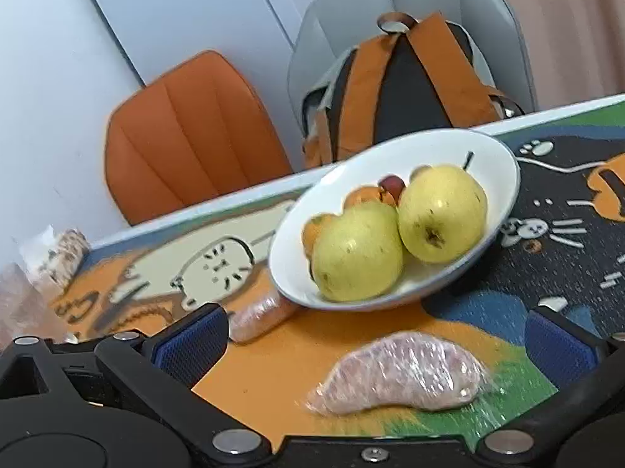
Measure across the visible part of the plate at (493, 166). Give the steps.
True size ~ 19.8 cm
Edge pixels: (272, 275), (518, 170)
Apparent size = sqrt((518 - 272)**2 + (275 - 170)**2) = 267 px
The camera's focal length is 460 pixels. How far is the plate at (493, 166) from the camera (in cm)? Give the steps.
Depth = focal length * true size / apparent size = 460 * 19.8 / 267 = 34.1 cm
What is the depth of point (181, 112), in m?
1.124
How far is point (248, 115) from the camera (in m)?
1.075
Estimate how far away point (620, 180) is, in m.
0.318
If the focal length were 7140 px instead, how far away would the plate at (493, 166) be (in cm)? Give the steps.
Depth = focal length * true size / apparent size = 7140 * 19.8 / 267 = 529.5 cm
